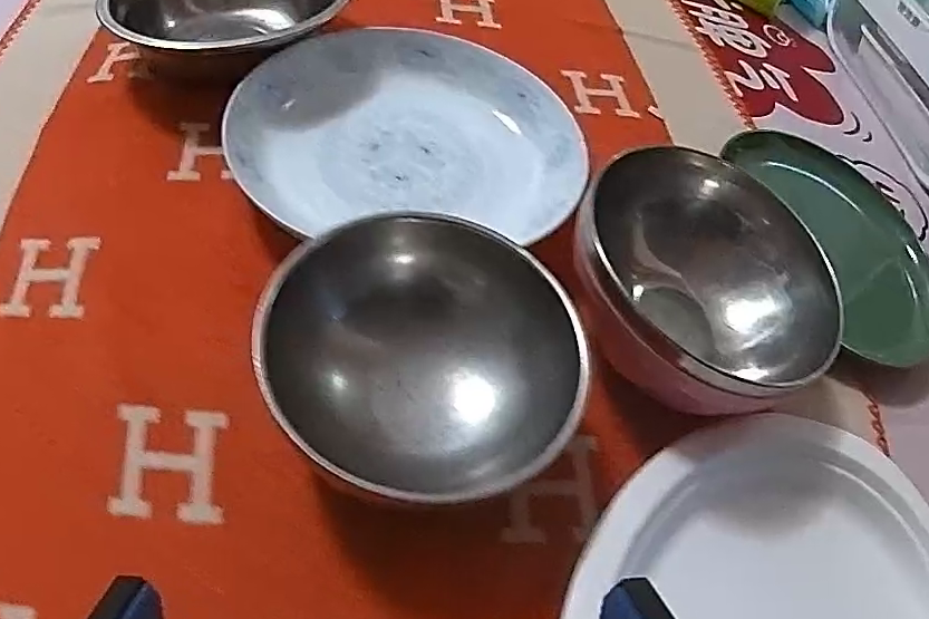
To reach the green plate located at <894, 315>, the steel bowl located at <418, 350> would have to move horizontally in the image, toward the right.
In this photo, the way the green plate located at <894, 315> must go, left or right, to reach the large white plate located at <356, 124> is left.
The large white plate located at <356, 124> is the target; the vertical direction the green plate located at <894, 315> needs to travel in the image is up.
